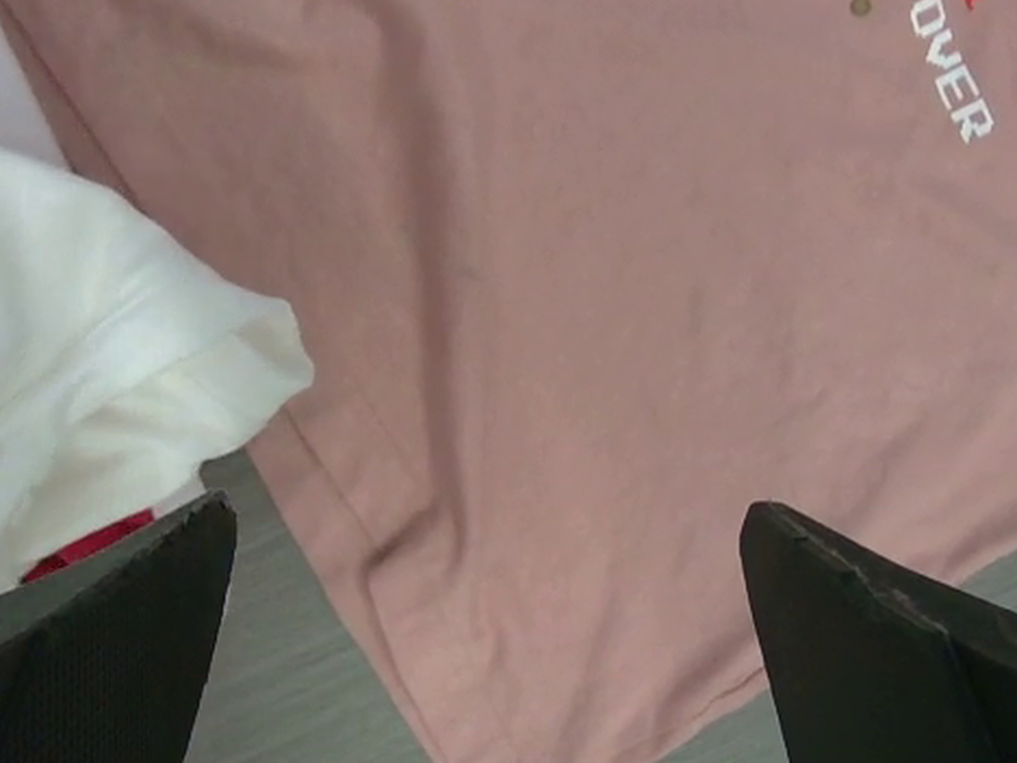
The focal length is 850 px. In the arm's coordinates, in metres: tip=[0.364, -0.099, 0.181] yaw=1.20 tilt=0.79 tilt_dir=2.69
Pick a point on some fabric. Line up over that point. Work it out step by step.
Fabric: at (712, 196)
Going straight down, the gripper lands at: (464, 415)
Gap right in the image ≈ 0.091 m
Gap up in the image ≈ 0.080 m
Image right, in the arm's axes = (cos(yaw), sin(yaw)) = (cos(1.20), sin(1.20)) = (0.362, 0.932)
Image up, in the arm's axes = (-sin(yaw), cos(yaw)) = (-0.932, 0.362)
Move = gap right × image right + gap up × image up = 0.091 × (0.362, 0.932) + 0.080 × (-0.932, 0.362) = (-0.042, 0.114) m
New position = tip + move = (0.364, -0.099) + (-0.042, 0.114) = (0.322, 0.015) m
Distance to move = √((-0.042)² + 0.114²) = 0.121 m
Lined up already (within 0.02 m)? 0.121 ≥ 0.02, so no
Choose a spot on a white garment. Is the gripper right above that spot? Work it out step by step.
White garment: at (37, 367)
Going straight down, the gripper lands at: (464, 415)
Gap right in the image ≈ -0.092 m
Gap up in the image ≈ 0.024 m
Image right, in the arm's axes = (cos(yaw), sin(yaw)) = (cos(1.20), sin(1.20)) = (0.362, 0.932)
Image up, in the arm's axes = (-sin(yaw), cos(yaw)) = (-0.932, 0.362)
Move = gap right × image right + gap up × image up = -0.092 × (0.362, 0.932) + 0.024 × (-0.932, 0.362) = (-0.056, -0.077) m
New position = tip + move = (0.364, -0.099) + (-0.056, -0.077) = (0.308, -0.176) m
Distance to move = √((-0.056)² + (-0.077)²) = 0.095 m
Lined up (within 0.02 m)? 0.095 ≥ 0.02, so no
